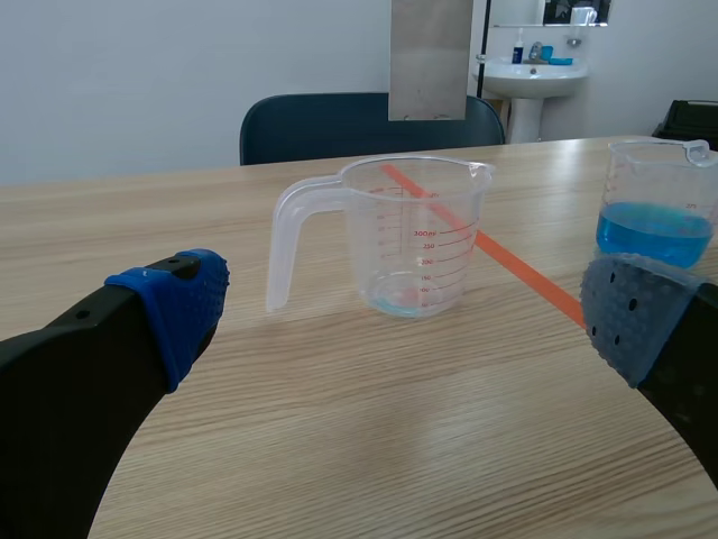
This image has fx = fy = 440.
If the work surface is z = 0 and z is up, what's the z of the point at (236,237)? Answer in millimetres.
0

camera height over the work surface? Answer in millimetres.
165

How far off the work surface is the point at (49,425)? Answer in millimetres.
116

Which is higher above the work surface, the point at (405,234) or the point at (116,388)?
point at (116,388)

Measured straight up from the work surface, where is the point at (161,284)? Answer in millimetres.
121

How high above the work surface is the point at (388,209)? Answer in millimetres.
82

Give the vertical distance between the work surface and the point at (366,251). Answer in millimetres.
50

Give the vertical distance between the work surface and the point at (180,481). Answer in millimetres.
0

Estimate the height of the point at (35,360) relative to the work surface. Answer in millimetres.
126

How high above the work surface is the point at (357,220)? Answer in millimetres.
70

